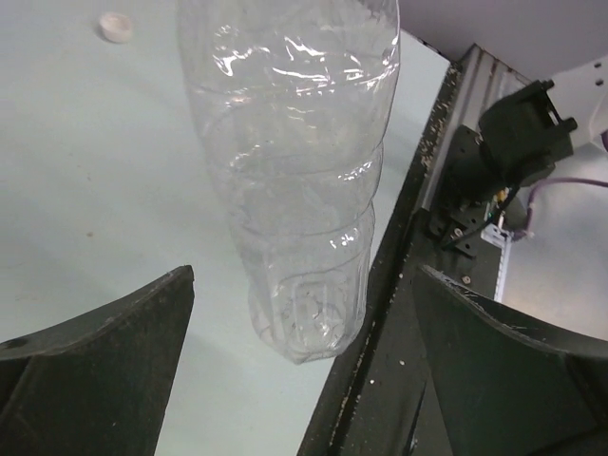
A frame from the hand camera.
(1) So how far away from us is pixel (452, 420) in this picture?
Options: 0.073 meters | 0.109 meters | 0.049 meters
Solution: 0.109 meters
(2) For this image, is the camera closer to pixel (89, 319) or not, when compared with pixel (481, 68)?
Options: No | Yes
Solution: Yes
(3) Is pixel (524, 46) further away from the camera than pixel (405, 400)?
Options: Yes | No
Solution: Yes
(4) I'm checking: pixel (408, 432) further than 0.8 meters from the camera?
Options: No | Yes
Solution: No
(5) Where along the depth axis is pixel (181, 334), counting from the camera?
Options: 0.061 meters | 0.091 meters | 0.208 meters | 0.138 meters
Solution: 0.138 meters
